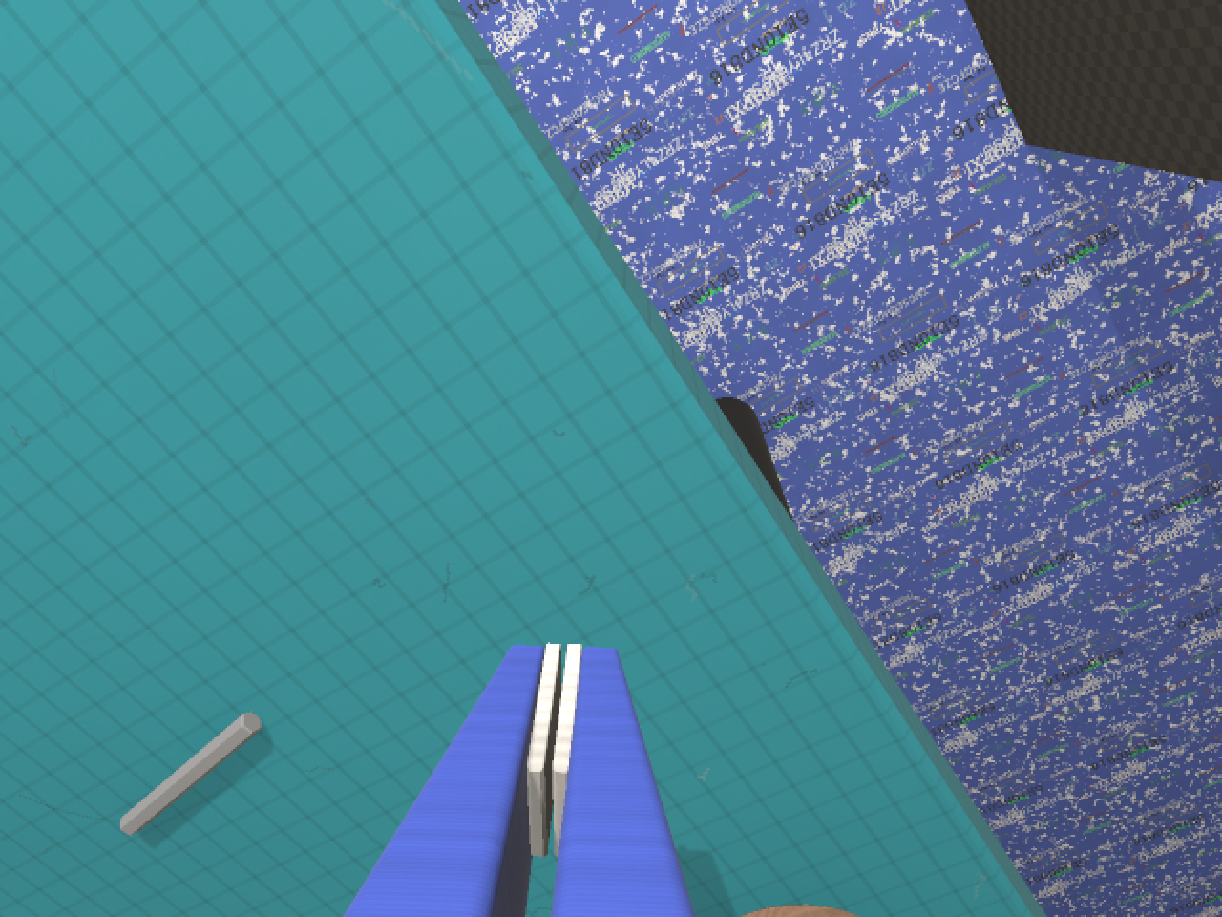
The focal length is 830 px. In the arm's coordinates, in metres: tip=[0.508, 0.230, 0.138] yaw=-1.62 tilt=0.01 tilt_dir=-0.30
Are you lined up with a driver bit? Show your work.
Driver bit: at (191, 772)
Spot straight below the gripper: (582, 536)
Offset right in the image ≈ -0.096 m
Offset up in the image ≈ -0.067 m
Image right, in the arm's axes = (cos(yaw), sin(yaw)) = (cos(-1.62), sin(-1.62)) = (-0.049, -0.999)
Image up, in the arm's axes = (-sin(yaw), cos(yaw)) = (0.999, -0.049)
Move = offset right × image right + offset up × image up = -0.096 × (-0.049, -0.999) + (-0.067) × (0.999, -0.049) = (-0.062, 0.099) m
New position = tip + move = (0.508, 0.230) + (-0.062, 0.099) = (0.446, 0.329) m
Length of the move = √((-0.062)² + 0.099²) = 0.117 m
Lined up (within 0.02 m)? 0.117 ≥ 0.02, so no
